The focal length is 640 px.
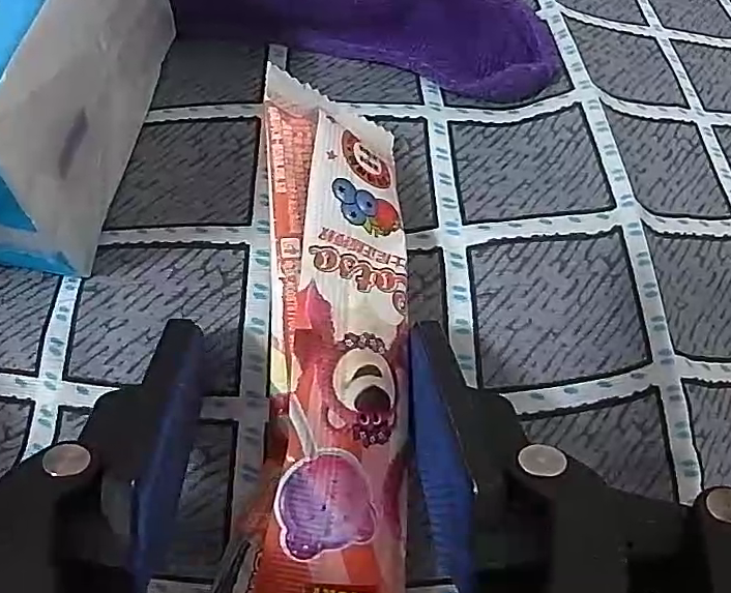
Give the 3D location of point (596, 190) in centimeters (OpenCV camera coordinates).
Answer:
(5.6, -2.4, 14.6)

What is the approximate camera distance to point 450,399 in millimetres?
99

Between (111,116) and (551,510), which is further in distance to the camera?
(111,116)

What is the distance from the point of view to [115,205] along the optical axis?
0.464ft

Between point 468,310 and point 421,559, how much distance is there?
5.1 cm

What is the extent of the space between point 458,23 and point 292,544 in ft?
0.433

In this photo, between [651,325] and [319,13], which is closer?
[651,325]

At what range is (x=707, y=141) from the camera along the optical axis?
0.516 ft

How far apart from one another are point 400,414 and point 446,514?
2.9 centimetres

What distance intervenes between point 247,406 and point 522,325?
57 mm

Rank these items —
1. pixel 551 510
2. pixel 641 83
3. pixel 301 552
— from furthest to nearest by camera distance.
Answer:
1. pixel 641 83
2. pixel 301 552
3. pixel 551 510

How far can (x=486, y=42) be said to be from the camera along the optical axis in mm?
159

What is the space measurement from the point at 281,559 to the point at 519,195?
9.5 cm

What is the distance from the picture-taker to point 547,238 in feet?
0.456

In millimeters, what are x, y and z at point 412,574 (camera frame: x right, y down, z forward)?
(9, 49, 105)

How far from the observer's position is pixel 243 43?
16.9cm

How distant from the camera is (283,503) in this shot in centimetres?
9.9

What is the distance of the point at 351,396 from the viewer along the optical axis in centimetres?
10.9

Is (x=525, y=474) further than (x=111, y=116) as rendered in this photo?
No

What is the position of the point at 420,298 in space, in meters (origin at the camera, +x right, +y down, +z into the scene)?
(0.011, 0.001, 0.132)

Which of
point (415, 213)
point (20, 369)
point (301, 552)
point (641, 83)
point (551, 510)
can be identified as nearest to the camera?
point (551, 510)

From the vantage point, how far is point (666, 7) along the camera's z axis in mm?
189
